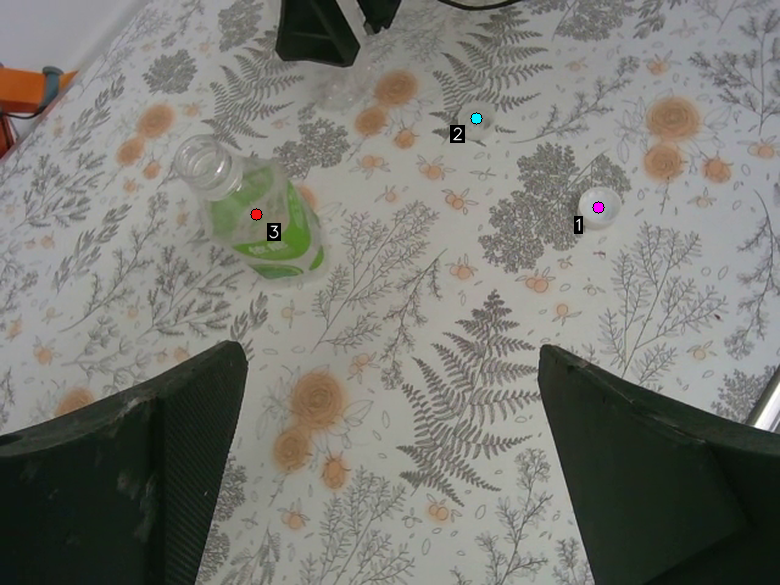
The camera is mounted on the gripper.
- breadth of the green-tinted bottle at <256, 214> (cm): 6.6
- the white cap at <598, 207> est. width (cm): 3.1
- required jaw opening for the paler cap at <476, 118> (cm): 3.1
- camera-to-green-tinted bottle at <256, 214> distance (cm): 30.1
